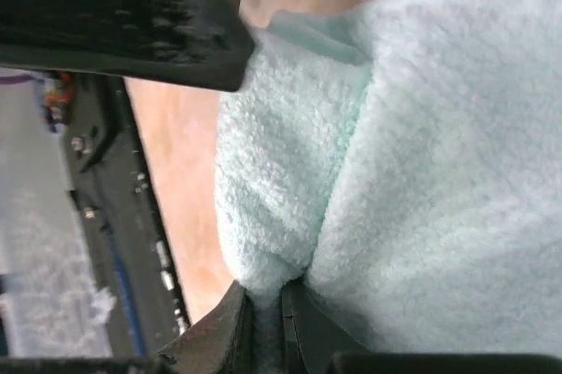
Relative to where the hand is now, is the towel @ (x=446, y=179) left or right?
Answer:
Pretty sure it's right.
